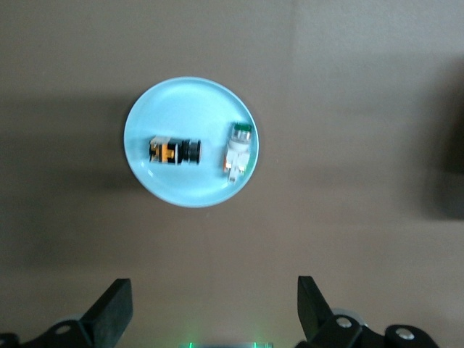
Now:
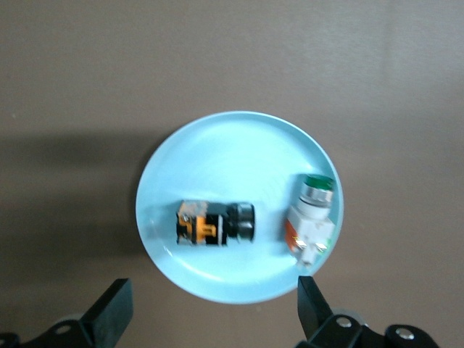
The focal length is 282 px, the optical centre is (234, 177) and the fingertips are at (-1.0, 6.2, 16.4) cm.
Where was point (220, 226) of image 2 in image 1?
[177, 151]
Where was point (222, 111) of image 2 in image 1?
[181, 76]
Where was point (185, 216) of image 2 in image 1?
[155, 144]
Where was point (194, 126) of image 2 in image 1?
[162, 85]
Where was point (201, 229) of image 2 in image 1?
[164, 153]
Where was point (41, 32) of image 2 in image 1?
[60, 15]
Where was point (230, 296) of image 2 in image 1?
[185, 201]
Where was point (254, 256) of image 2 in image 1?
[202, 176]
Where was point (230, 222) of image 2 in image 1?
[183, 150]
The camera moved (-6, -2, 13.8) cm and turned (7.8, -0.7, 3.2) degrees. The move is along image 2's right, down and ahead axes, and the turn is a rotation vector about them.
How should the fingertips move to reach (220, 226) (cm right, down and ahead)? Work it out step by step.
In image 1: (177, 151)
Lens distortion: small
With the camera's turn undone = (177, 151) rotated by (-7.8, 0.7, -3.2) degrees = (180, 193)
Disparity in x = 180 - 220 = -40 px
Pixels from centre = 180 - 234 = -54 px
Depth = (focal length * move right - pixels from centre * move ahead) / disparity = (282 * (-6) - (-54) * 13.8) / (-40) = (-1692 - (-745.2)) / (-40) = -946.8 / (-40) = 23.7 cm
Right of the camera = (x - centre x) * depth / focal length = (220 - 234) * 23.7 / 282 = -1.2 cm
Down from the camera = (y - centre y) * depth / focal length = (226 - 177) * 23.7 / 282 = 4.1 cm
From the fingertips = (right, down, depth) - fingertips = (-1.2, 4.1, 23.7) - (-1.0, 6.2, 16.4) = (-0.2, -2.1, 7.3) cm
Between the fingers? no
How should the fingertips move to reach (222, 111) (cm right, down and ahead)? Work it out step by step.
In image 1: (181, 76)
Lens distortion: small
With the camera's turn undone = (181, 76) rotated by (-7.8, 0.7, -3.2) degrees = (182, 121)
Disparity in x = 182 - 222 = -40 px
Pixels from centre = 182 - 234 = -52 px
Depth = (focal length * move right - pixels from centre * move ahead) / disparity = (282 * (-6) - (-52) * 13.8) / (-40) = (-1692 - (-717.6)) / (-40) = -974.4 / (-40) = 24.4 cm
Right of the camera = (x - centre x) * depth / focal length = (222 - 234) * 24.4 / 282 = -1.0 cm
Down from the camera = (y - centre y) * depth / focal length = (111 - 177) * 24.4 / 282 = -5.7 cm
From the fingertips = (right, down, depth) - fingertips = (-1.0, -5.7, 24.4) - (-1.0, 6.2, 16.4) = (0.0, -11.9, 8.0) cm
Between the fingers? no
